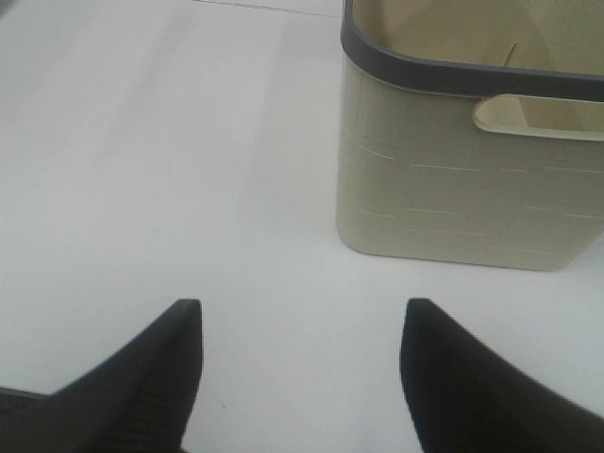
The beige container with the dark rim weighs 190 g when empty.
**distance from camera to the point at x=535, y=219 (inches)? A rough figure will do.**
14 inches

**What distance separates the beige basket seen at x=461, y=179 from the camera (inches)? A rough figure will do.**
13 inches

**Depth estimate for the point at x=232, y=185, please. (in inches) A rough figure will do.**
18 inches

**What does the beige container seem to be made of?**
It seems to be made of plastic.

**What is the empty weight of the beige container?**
190 g

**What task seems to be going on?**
Reaching toward a container

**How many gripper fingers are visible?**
There are two gripper fingers visible.

